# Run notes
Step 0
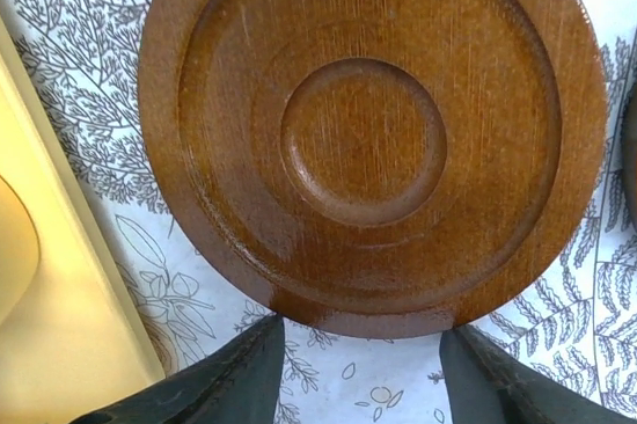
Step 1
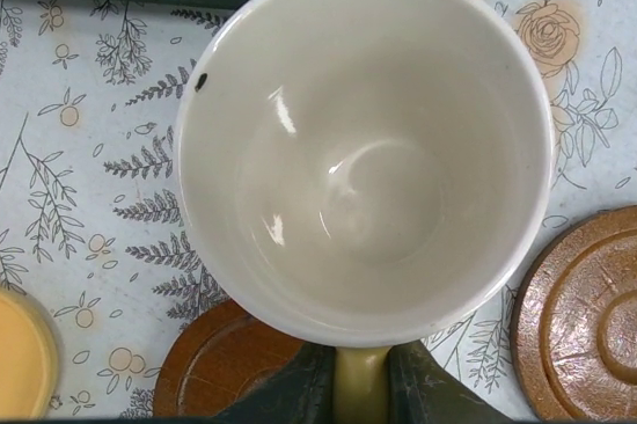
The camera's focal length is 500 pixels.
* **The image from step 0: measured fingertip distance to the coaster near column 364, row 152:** 6cm
